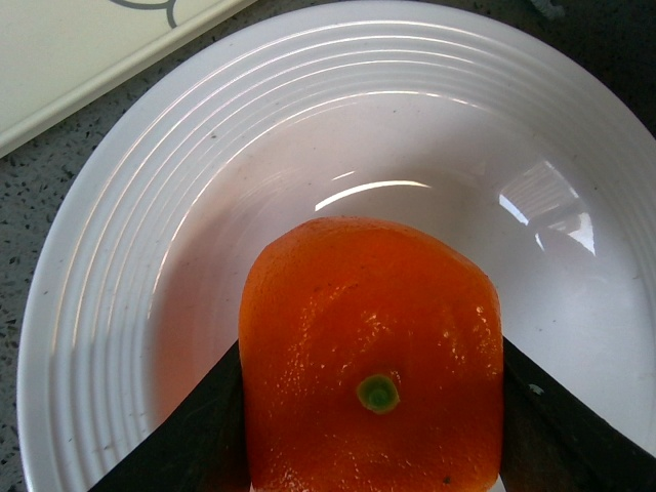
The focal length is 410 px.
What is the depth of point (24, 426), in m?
0.10
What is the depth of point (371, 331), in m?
0.07
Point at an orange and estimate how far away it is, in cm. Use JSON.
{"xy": [354, 299], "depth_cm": 7.6}
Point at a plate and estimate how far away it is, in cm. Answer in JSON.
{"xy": [420, 115], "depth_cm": 13.7}
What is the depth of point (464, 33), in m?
0.13
